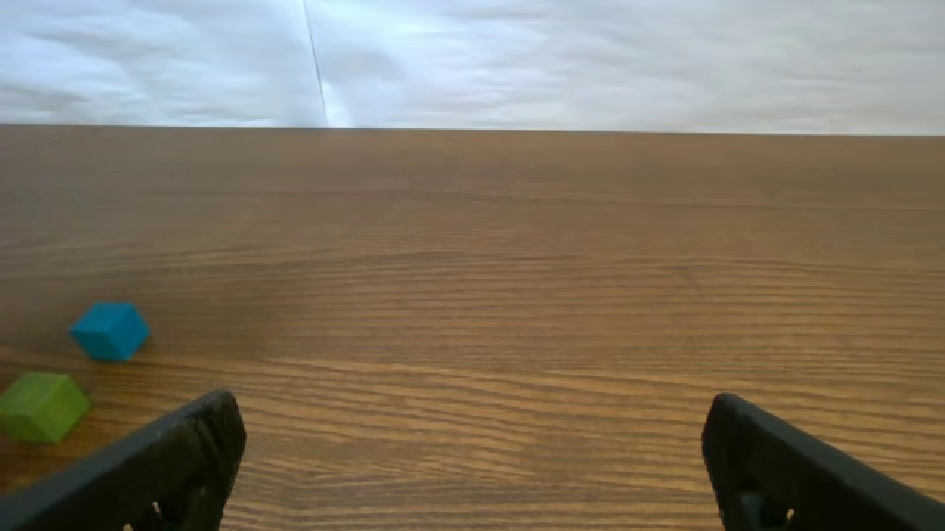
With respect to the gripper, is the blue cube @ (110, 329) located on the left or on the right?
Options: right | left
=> left
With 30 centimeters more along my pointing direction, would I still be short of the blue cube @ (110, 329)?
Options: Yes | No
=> No
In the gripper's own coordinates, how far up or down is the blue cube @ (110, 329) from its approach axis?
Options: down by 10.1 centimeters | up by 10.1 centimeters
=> down by 10.1 centimeters
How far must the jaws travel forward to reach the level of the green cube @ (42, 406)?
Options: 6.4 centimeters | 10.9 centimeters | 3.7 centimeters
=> 10.9 centimeters
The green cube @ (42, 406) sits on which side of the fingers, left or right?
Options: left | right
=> left
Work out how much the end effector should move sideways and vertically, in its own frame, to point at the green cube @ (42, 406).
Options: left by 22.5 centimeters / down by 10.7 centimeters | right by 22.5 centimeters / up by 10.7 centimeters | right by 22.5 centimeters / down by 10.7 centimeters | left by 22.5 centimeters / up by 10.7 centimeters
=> left by 22.5 centimeters / down by 10.7 centimeters
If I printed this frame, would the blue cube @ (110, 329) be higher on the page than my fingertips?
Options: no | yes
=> yes
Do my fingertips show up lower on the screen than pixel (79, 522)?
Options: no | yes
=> no
